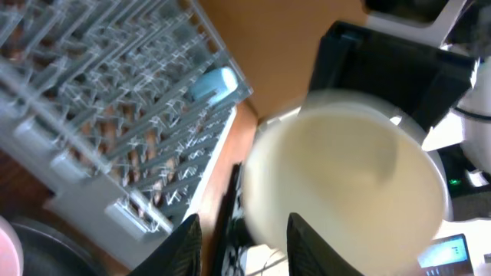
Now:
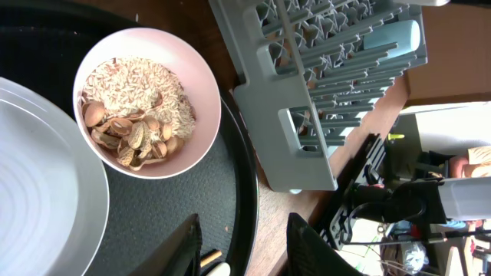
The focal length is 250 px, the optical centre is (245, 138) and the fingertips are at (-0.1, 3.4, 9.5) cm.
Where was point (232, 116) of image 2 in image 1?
[51, 237]
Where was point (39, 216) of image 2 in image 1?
out of view
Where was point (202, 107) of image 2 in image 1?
out of view
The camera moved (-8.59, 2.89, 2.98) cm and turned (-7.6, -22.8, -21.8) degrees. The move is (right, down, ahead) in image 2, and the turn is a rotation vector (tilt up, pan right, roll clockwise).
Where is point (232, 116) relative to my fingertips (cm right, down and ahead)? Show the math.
In image 1: (51, 237)
Lens distortion: small
Without the rotation = (51, 237) rotated by (7.6, 22.8, 21.8) degrees = (168, 141)
Parallax in x = 168 - 232 = -64 px
Pixels from centre = 168 - 245 = -77 px
Depth = (focal length * move right - pixels from centre * move ahead) / parallax = (250 * (-8.59) - (-77) * 2.98) / (-64) = (-2147.5 - (-229.46)) / (-64) = -1918.04 / (-64) = 30.0 cm
Right of the camera = (x - centre x) * depth / focal length = (232 - 245) * 30.0 / 250 = -1.6 cm
Down from the camera = (y - centre y) * depth / focal length = (116 - 138) * 30.0 / 250 = -2.6 cm
From the fingertips = (right, down, depth) - fingertips = (-1.6, -2.6, 30.0) - (-0.1, 3.4, 9.5) = (-1.5, -6.0, 20.5) cm
Between the fingers? no
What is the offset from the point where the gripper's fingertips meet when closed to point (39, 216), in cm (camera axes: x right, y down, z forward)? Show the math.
In image 1: out of view, so can't triangulate
Depth by eye ≈ 18.6 cm
Right of the camera ≈ -15.6 cm
Down from the camera ≈ 5.9 cm
From the fingertips = (right, down, depth) - fingertips = (-15.6, 5.9, 18.6) - (-0.1, 3.4, 9.5) = (-15.5, 2.5, 9.1) cm
Between the fingers? no
